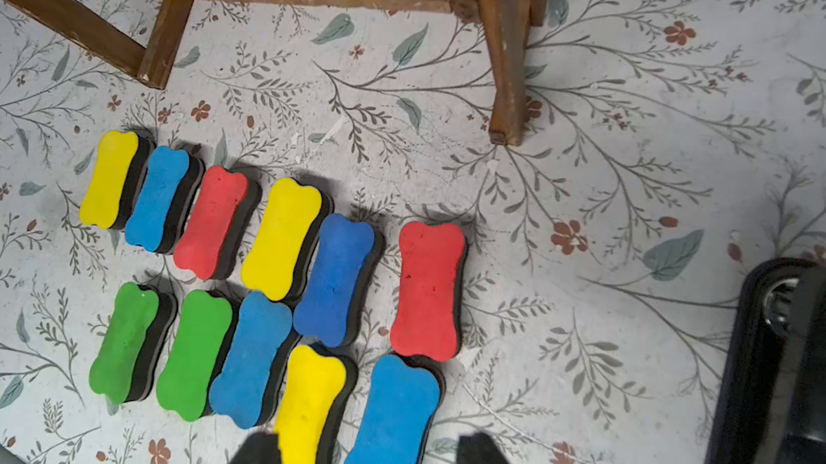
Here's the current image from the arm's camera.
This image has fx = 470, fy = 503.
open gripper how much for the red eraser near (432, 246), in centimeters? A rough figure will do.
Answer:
about 3 cm
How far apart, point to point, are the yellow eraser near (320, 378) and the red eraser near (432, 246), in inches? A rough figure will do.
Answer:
about 4 in
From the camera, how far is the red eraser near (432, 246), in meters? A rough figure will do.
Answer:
about 0.27 m
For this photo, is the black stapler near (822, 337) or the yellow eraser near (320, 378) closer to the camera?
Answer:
the black stapler
